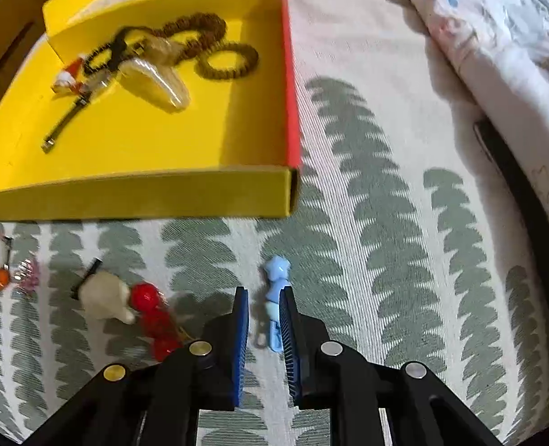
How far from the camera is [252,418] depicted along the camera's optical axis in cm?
14.8

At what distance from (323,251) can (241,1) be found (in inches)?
11.11

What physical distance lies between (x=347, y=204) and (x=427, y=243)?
0.065m

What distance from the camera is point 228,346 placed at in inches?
3.10

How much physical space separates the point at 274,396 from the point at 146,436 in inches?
5.13

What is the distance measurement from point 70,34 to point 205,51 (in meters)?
0.223

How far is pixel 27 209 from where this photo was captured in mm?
162

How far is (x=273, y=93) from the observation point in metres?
0.209

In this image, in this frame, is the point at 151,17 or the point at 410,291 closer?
the point at 410,291

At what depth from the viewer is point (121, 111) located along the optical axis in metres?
0.213

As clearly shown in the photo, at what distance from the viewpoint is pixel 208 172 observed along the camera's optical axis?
0.126 metres

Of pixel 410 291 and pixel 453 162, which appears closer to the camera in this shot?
pixel 410 291

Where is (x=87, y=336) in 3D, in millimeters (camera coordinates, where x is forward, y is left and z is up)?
(166, 143, -88)

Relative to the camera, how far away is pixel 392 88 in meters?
0.223

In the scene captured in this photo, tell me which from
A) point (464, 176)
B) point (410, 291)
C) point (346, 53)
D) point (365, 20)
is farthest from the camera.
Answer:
point (365, 20)

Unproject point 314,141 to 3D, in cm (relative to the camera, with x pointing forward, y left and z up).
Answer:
(19.5, -3.0, 5.9)

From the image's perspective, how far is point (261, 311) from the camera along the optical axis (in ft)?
0.543

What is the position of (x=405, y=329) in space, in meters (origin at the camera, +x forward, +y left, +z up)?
(0.159, -0.086, -0.069)

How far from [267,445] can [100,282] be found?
154 millimetres

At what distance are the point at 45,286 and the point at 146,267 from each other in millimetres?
115

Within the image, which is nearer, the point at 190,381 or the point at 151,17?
the point at 190,381

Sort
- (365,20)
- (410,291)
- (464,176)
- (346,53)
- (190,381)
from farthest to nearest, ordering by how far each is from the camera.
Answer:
(365,20)
(346,53)
(464,176)
(410,291)
(190,381)

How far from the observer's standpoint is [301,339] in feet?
0.280
